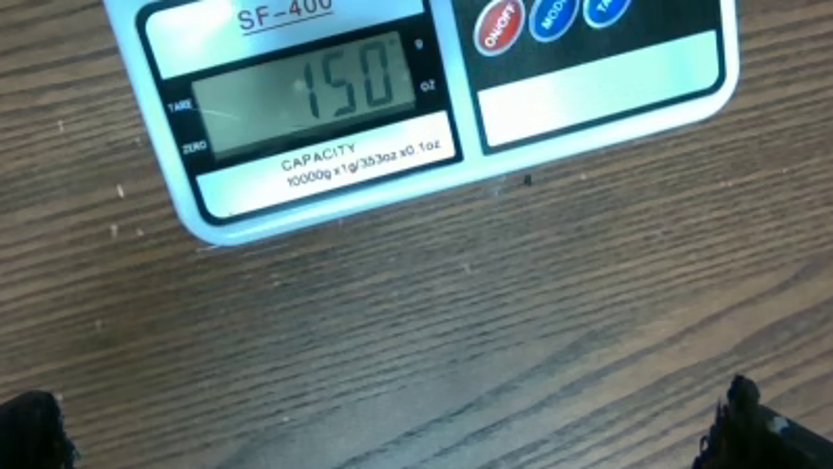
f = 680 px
Prompt: Quick one: is the display under 5 cm wide?
[A] No
[B] Yes
Response: [B] Yes

Prompt: The display — depth?
[A] 10.7 cm
[B] 25.7 cm
[C] 39.9 cm
[D] 16.6 cm
Response: [D] 16.6 cm

Prompt: What is the real-world size of the display at its longest?
[A] 2.3 cm
[B] 11.3 cm
[C] 1.1 cm
[D] 5.1 cm
Response: [D] 5.1 cm

